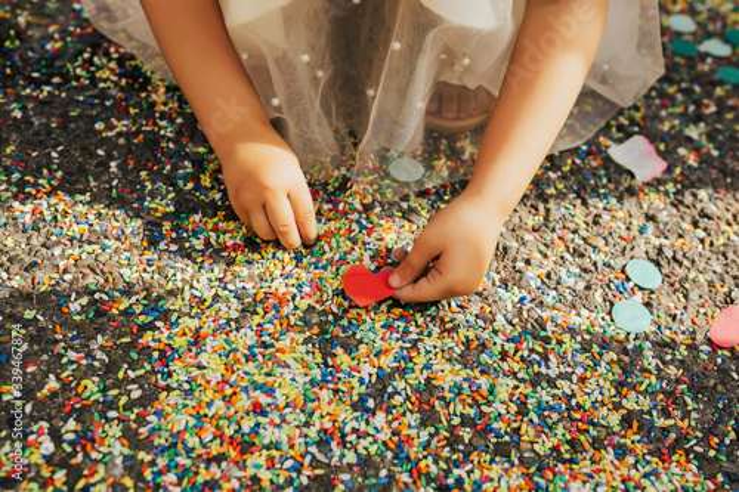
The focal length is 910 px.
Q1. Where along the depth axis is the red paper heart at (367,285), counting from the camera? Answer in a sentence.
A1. Its depth is about 71.1 centimeters.

